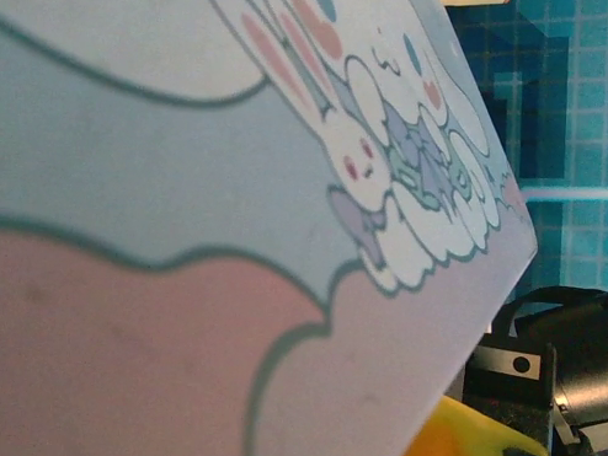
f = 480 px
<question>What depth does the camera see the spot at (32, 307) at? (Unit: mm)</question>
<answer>33</answer>
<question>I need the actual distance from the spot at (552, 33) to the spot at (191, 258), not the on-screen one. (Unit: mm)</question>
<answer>676</answer>
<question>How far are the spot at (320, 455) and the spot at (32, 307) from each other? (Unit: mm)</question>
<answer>30</answer>
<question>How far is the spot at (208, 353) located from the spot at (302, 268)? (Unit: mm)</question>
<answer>16</answer>
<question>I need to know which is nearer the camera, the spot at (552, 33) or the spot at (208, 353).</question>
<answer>spot at (208, 353)</answer>
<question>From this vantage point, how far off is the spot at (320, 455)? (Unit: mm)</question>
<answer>47</answer>
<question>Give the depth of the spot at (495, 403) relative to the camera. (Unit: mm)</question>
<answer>183</answer>
